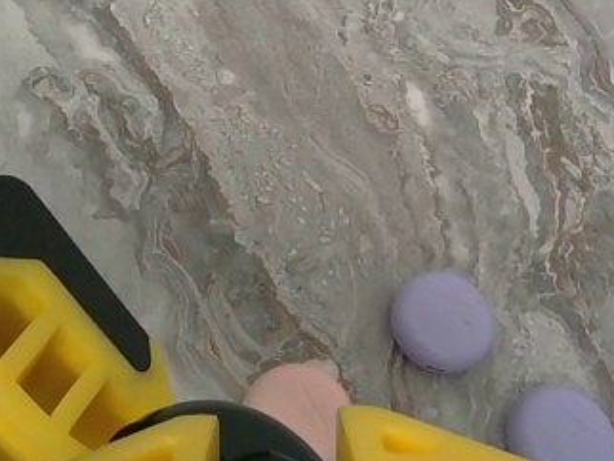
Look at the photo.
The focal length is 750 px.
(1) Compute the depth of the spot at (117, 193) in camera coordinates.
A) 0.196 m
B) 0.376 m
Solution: B
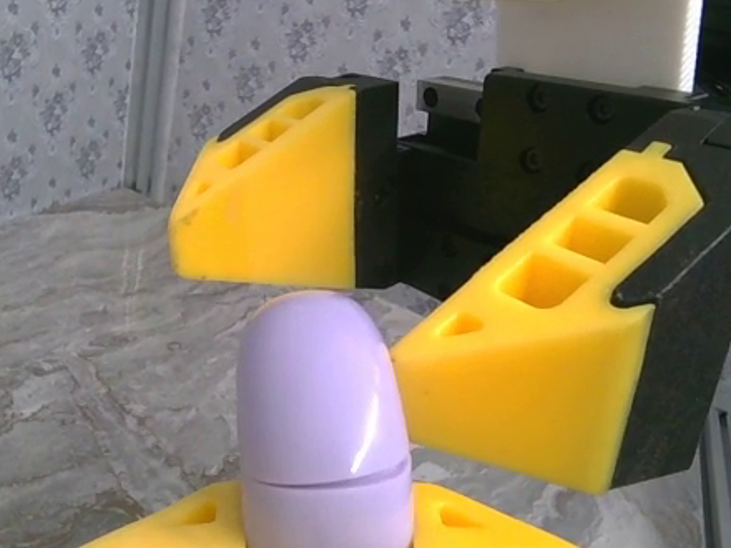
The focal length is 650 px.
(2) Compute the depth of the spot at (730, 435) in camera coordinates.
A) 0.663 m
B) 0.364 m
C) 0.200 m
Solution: A
